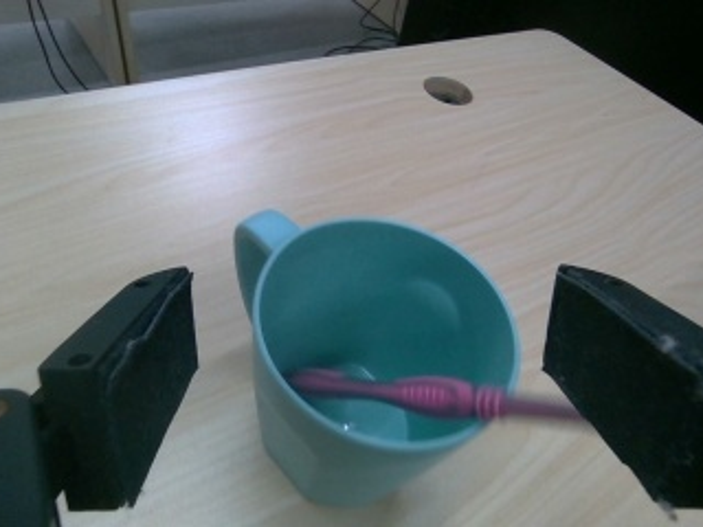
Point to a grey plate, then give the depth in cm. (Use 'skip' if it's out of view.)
skip
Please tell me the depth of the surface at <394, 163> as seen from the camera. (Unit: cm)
About 37.4 cm from the camera.
